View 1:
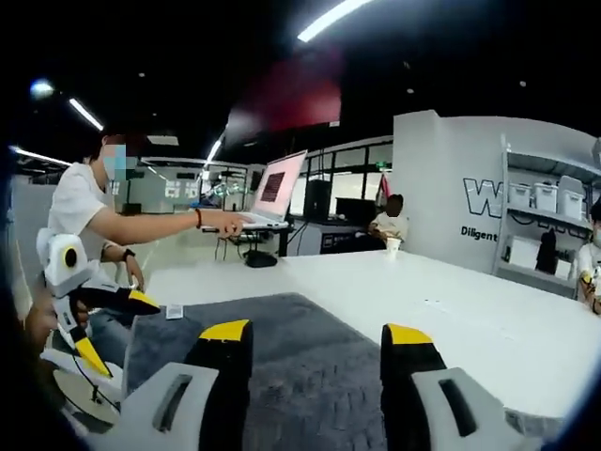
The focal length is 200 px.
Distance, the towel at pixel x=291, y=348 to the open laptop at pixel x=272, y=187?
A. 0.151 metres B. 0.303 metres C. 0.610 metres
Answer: C.
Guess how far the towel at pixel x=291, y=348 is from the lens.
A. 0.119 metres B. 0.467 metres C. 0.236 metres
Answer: C.
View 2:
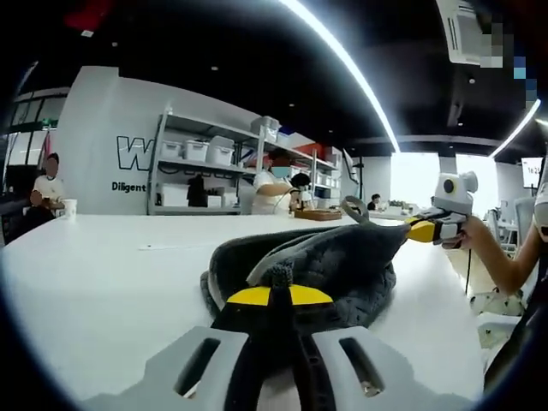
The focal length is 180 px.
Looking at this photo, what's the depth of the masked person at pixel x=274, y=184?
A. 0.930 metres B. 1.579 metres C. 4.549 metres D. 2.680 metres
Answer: B.
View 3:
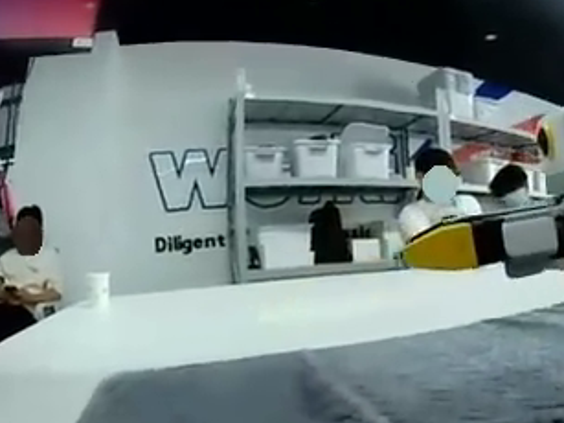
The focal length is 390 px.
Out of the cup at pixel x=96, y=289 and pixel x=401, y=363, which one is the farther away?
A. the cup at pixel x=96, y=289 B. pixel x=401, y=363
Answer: A.
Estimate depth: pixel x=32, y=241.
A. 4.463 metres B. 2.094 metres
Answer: B.
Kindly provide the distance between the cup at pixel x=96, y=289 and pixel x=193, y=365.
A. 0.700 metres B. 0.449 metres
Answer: A.
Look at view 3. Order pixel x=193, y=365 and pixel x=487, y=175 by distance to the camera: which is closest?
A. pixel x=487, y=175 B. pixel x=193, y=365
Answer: B.
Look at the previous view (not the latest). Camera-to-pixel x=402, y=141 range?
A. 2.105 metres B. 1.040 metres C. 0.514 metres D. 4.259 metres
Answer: D.
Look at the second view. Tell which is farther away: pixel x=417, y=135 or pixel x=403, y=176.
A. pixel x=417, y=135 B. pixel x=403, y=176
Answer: B.
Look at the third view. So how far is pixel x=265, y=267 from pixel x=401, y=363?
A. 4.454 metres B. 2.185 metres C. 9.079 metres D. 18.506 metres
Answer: B.
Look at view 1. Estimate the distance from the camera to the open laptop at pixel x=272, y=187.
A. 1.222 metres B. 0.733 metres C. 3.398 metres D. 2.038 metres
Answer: B.
